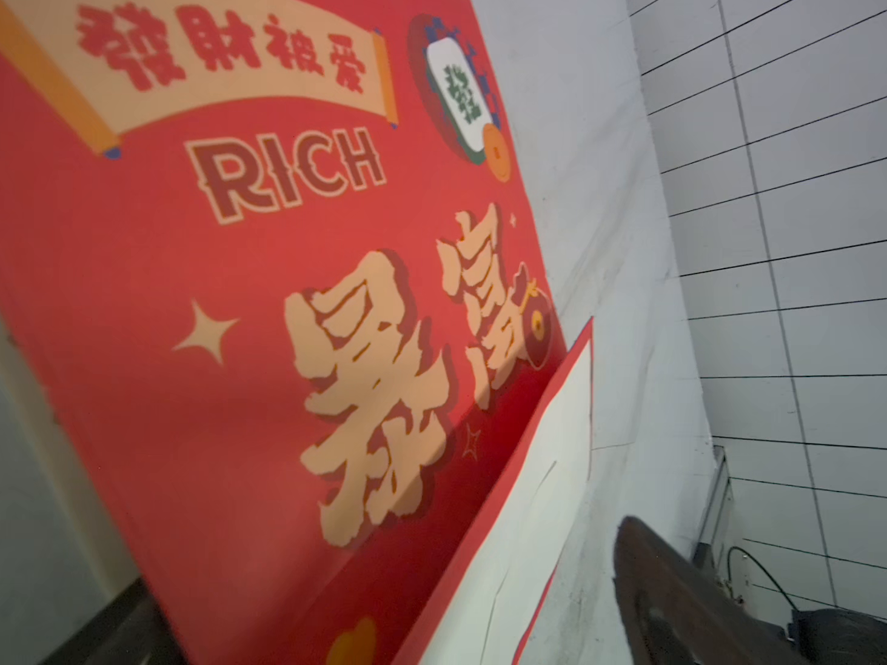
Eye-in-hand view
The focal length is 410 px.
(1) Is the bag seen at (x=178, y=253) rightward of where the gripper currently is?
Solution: No.
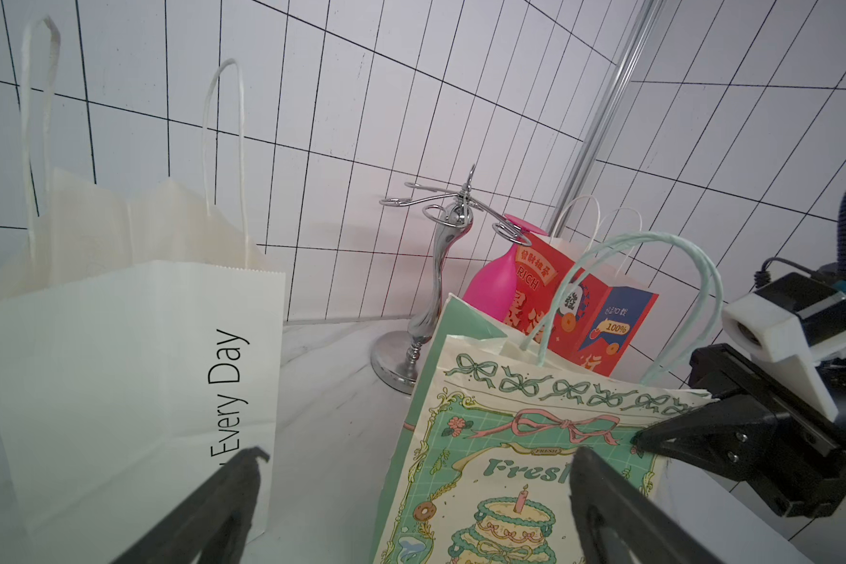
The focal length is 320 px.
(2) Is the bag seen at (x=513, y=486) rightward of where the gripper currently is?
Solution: Yes.
